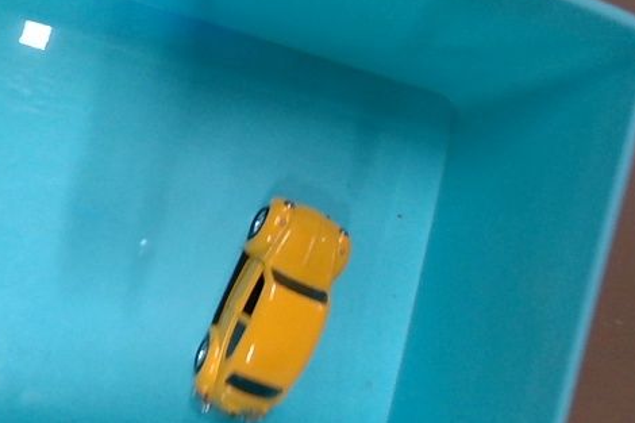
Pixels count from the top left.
> Please work out how wide the car at (273,318) is.
Around 52 millimeters
> I'd like the real length of the car at (273,318), please.
Around 110 millimeters
> Distance of the bin at (514,277) from the lens?
Around 235 millimeters
> How far does the car at (273,318) lie from the point of view of this shot?
Around 241 millimeters
> What is the distance between the car at (273,318) and the bin at (514,277), measured point to point?
Around 110 millimeters
